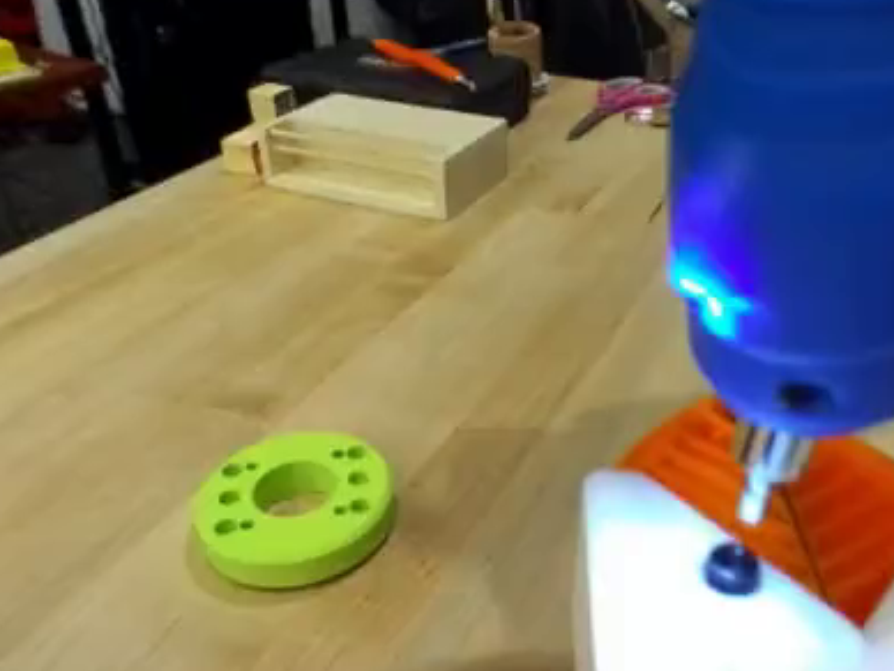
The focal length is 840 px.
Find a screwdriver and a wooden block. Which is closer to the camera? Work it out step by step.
Screwdriver: at (399, 54), depth ≈ 84.6 cm
Wooden block: at (358, 151), depth ≈ 70.6 cm
Compare the depths: 70.6 < 84.6
Answer: wooden block
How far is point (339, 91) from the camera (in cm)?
80.5
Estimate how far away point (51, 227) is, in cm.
275.6
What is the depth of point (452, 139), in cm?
69.4
